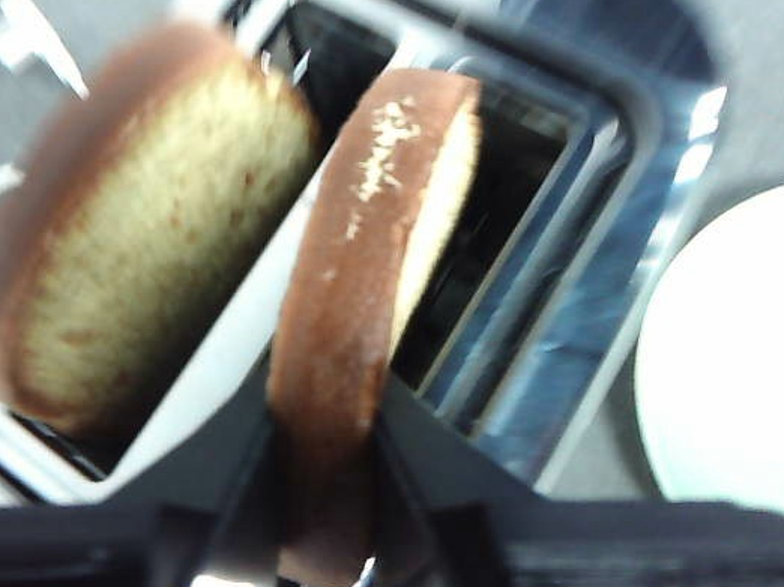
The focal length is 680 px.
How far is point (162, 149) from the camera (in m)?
0.149
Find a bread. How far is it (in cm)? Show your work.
Location: (162, 179)
Edge pixels: (9, 406), (241, 55)
Size in pixels = √((241 - 9)² + (406 - 55)²) = 421 px
Actual size ≈ 9.7 cm
Distance = focal length · actual size / size in pixels = 680 · 9.7 / 421 = 15.7 cm
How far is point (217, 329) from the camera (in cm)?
18.0
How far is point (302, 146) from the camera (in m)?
0.194
